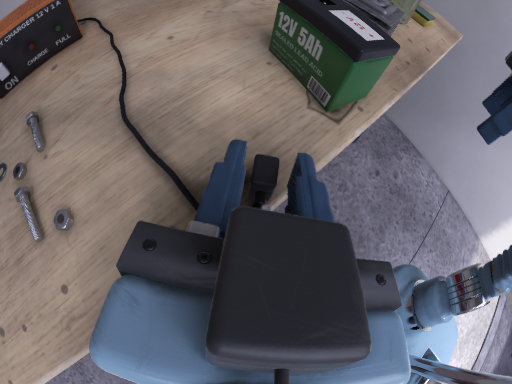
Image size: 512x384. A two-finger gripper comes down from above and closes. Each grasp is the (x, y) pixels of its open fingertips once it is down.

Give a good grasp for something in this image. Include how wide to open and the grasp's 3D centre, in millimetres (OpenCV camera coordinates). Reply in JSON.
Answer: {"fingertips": [[28, 141], [47, 125]], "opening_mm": 31, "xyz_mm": [-240, -64, 176]}

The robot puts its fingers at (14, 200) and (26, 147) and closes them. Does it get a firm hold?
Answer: Yes

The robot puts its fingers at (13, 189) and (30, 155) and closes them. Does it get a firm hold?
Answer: Yes

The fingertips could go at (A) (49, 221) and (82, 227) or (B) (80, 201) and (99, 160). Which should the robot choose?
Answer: A

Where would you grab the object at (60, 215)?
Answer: [[58, 243], [73, 199]]

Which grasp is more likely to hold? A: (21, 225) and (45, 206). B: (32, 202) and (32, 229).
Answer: A

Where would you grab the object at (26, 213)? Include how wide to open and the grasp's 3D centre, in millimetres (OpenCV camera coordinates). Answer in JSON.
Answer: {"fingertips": [[22, 223], [42, 206]], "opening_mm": 31, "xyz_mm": [-208, 22, 149]}

